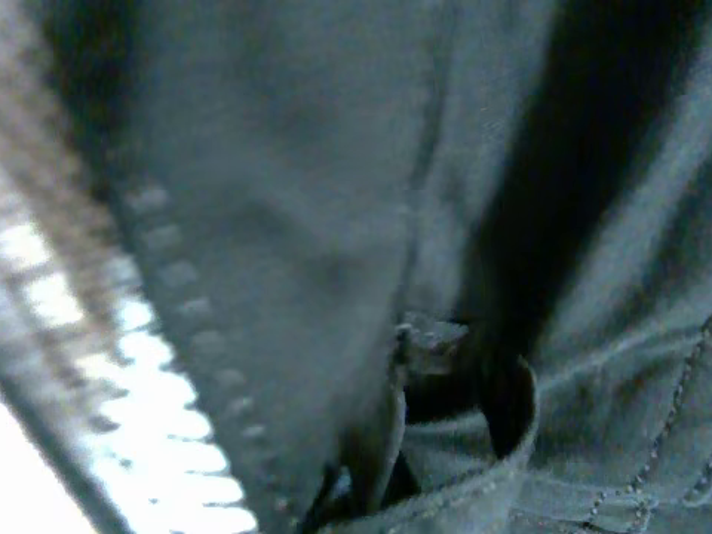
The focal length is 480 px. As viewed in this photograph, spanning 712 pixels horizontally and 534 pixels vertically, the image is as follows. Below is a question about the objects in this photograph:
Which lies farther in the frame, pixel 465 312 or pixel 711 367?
pixel 711 367

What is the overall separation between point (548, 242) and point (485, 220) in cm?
2.1

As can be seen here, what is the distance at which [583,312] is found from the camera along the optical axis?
14.0 cm

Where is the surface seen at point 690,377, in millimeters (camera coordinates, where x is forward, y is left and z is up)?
(159, -109, -36)

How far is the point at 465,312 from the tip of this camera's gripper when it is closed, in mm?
54

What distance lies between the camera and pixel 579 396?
153mm

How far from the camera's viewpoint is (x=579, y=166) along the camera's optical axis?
0.132 metres

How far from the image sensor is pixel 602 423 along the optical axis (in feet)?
0.514

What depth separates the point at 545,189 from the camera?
132 mm

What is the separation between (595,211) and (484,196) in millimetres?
33

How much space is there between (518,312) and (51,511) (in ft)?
0.396

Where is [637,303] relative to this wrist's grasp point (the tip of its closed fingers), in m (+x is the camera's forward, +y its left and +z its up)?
(0.050, -0.088, 0.023)

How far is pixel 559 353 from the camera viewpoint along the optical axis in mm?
143

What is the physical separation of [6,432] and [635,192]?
15.4 cm

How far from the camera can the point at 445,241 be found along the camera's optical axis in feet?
0.409

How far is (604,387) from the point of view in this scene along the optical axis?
155 mm

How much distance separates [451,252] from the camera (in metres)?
0.126

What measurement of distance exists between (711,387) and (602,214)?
0.078 metres

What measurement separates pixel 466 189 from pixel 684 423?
0.113 metres

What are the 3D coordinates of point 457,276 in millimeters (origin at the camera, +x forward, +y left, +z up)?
(128, -27, -3)

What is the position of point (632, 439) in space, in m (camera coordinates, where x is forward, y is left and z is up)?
(0.157, -0.089, -0.056)
